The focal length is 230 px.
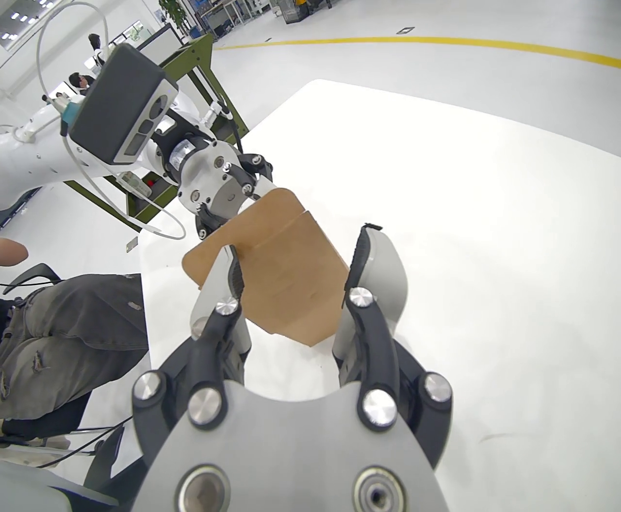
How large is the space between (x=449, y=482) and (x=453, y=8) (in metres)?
2.974

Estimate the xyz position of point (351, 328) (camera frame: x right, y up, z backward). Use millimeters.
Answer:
(19, -29, -83)

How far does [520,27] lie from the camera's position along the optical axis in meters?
1.264

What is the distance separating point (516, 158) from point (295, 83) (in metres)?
2.476

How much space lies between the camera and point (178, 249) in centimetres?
46.0

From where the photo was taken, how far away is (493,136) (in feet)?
0.894

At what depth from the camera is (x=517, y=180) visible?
0.775 ft

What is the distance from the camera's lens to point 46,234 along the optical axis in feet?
10.020

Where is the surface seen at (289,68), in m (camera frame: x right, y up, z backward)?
(-0.093, 1.998, -2.475)

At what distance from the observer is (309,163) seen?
0.410 metres

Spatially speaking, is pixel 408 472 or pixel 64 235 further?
pixel 64 235

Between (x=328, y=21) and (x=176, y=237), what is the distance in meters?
3.795

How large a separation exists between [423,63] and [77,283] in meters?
2.164

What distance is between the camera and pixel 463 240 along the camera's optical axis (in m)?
0.236

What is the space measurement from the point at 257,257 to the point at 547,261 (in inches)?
10.18

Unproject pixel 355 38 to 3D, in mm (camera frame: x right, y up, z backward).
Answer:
(575, 2102, -2172)

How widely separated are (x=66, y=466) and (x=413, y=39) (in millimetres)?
3538

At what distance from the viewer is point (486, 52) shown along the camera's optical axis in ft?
4.188

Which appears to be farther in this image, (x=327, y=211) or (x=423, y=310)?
(x=327, y=211)

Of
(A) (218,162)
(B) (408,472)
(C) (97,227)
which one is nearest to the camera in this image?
(B) (408,472)

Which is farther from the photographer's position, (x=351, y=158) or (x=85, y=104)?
(x=351, y=158)

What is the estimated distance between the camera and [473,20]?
59.51 inches

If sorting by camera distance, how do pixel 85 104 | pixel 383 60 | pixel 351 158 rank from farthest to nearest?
pixel 383 60 → pixel 351 158 → pixel 85 104
